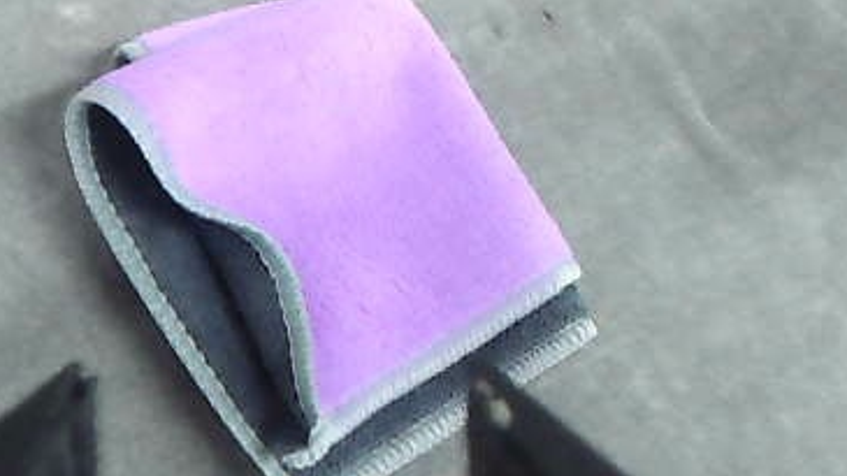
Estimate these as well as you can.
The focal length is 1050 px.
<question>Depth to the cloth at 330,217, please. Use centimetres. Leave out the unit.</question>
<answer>28</answer>
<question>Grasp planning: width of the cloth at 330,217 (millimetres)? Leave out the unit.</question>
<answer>115</answer>
